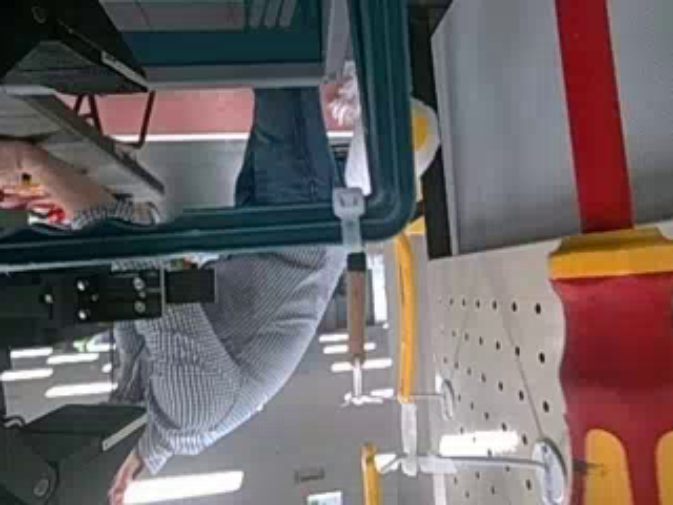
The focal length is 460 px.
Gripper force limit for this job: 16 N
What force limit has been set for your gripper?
My gripper force limit is set to 16 N.
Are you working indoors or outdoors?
The scene is indoors, in a room with bright ceiling lights.
Which is nearer to the camera, would you say: pixel (301, 278) or pixel (358, 306)? Answer in a sentence.
Checking pixel (301, 278) against pixel (358, 306), the one with less depth is pixel (358, 306).
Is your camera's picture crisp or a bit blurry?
A bit blurry
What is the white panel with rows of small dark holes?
A pegboard
